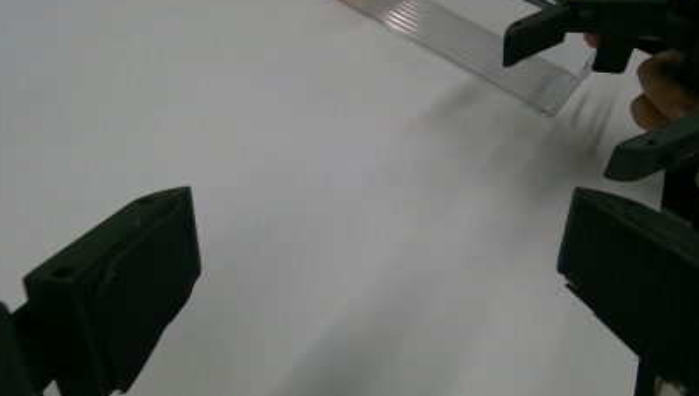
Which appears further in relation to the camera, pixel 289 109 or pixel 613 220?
pixel 289 109

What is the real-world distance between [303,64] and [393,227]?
14.8cm

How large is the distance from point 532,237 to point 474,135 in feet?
0.280

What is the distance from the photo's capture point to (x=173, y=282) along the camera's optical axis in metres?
0.079

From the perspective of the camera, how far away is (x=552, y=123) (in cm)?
29.6

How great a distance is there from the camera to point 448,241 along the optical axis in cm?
19.7

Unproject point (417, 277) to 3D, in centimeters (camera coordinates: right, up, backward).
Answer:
(3.3, -3.8, -17.9)

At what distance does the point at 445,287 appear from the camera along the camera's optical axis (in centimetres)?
17.8

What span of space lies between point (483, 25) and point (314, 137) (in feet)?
0.873

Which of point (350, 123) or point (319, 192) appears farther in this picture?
point (350, 123)

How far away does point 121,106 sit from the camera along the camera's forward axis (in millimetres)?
208

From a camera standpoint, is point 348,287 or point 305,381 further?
point 348,287

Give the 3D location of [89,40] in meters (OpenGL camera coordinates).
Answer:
(-0.166, 0.100, -0.238)

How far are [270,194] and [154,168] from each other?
0.058 m

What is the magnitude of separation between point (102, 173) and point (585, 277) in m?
0.197

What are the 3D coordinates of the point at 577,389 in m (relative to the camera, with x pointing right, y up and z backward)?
(0.098, -0.083, -0.159)

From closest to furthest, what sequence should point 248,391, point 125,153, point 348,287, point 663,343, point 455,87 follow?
point 663,343 → point 248,391 → point 348,287 → point 125,153 → point 455,87

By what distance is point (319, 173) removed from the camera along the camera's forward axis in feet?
0.682

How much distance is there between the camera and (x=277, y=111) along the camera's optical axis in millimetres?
234

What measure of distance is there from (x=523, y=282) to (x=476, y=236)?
0.108 ft

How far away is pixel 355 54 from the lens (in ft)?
0.978

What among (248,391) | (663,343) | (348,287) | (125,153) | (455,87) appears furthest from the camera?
(455,87)

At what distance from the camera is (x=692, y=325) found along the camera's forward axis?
0.061 metres
